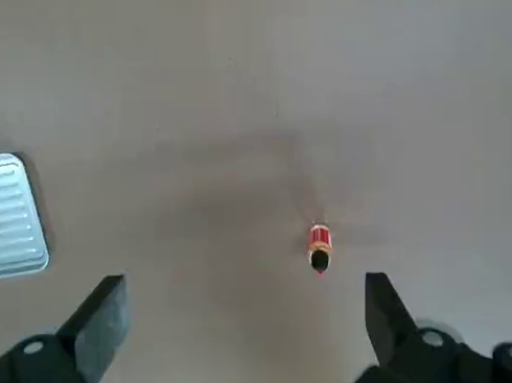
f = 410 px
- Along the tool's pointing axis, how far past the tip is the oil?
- 352mm.
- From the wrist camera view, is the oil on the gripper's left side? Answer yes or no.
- No.
